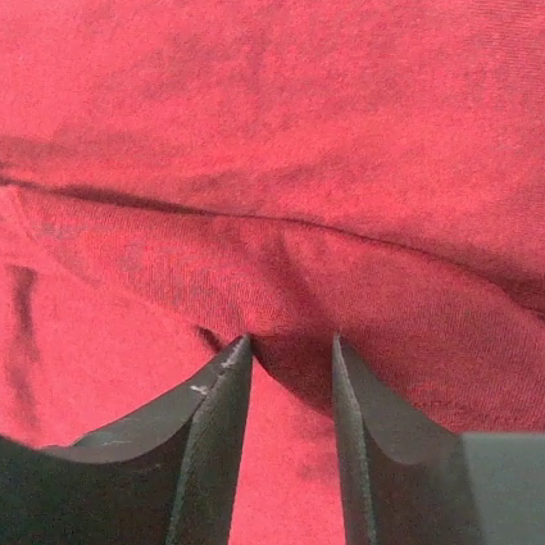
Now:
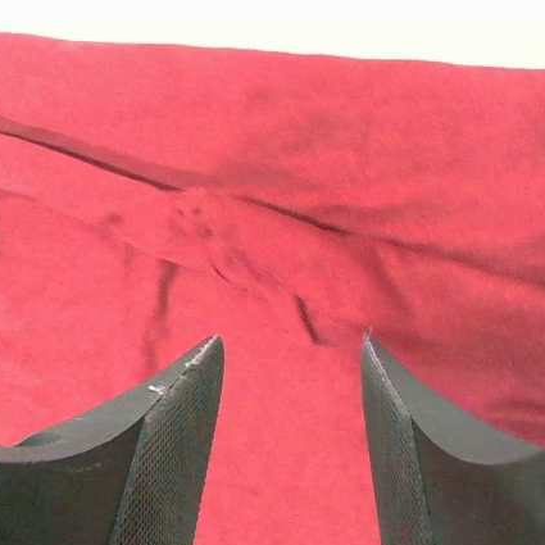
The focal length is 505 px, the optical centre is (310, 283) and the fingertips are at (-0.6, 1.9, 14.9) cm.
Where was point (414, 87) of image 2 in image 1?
out of view
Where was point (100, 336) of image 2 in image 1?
out of view
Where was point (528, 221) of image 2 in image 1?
[497, 171]
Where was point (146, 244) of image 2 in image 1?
out of view
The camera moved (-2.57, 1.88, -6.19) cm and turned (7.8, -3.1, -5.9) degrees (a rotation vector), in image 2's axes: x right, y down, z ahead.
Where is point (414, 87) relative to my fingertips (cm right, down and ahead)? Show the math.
Same point in image 1: out of view, so can't triangulate
Depth by eye ≈ 21.0 cm
Right of the camera = (x - centre x) × depth / focal length = (414 - 310) × 21.0 / 505 = 4.3 cm
Down from the camera = (y - centre y) × depth / focal length = (87 - 283) × 21.0 / 505 = -8.2 cm
From the fingertips = (right, down, depth) - fingertips = (4.3, -8.2, 21.0) - (-0.6, 1.9, 14.9) = (4.9, -10.1, 6.1) cm
Between the fingers? no
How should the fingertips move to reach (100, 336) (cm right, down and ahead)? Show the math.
Same point in image 1: out of view, so can't triangulate
Depth by eye ≈ 26.8 cm
Right of the camera = (x - centre x) × depth / focal length = (100 - 310) × 26.8 / 505 = -11.1 cm
Down from the camera = (y - centre y) × depth / focal length = (336 - 283) × 26.8 / 505 = 2.8 cm
From the fingertips = (right, down, depth) - fingertips = (-11.1, 2.8, 26.8) - (-0.6, 1.9, 14.9) = (-10.5, 0.9, 11.9) cm
Between the fingers? no
